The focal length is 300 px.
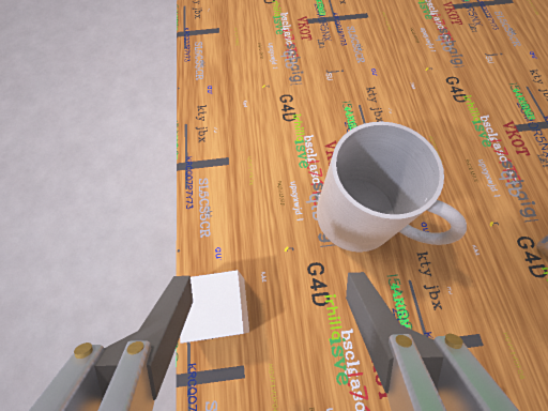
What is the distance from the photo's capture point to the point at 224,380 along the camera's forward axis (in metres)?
0.242

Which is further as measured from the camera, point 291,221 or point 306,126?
point 306,126

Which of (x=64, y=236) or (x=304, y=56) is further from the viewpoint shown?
(x=64, y=236)

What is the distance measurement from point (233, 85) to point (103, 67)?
1.164 m

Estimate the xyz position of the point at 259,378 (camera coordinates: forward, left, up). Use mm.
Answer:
(242, 12, -141)

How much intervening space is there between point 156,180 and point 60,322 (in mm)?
503

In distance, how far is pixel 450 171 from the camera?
0.310 metres

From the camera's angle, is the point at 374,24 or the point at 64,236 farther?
the point at 64,236

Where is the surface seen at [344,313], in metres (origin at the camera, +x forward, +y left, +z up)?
(0.260, -0.061, -0.094)

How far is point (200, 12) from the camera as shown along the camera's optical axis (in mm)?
407

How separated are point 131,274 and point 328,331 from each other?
817mm

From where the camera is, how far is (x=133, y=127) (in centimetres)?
111.0

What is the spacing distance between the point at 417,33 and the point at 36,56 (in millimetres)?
1527

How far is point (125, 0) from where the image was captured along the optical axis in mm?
1379

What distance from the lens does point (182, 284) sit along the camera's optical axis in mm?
123

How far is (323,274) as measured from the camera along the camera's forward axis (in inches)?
10.72

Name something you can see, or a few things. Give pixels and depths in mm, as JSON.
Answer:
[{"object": "mug", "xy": [384, 185], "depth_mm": 288}, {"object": "block", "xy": [216, 307], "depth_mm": 220}]

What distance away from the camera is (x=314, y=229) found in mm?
289
